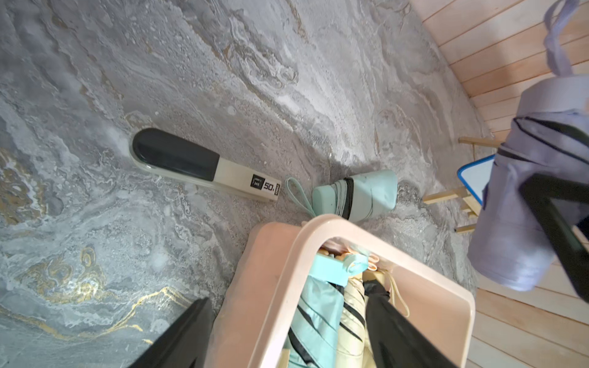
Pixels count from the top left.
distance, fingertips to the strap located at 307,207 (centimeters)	21
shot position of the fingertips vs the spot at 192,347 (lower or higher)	higher
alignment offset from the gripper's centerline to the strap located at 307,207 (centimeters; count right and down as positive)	(3, 7)
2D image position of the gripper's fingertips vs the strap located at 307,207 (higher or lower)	lower
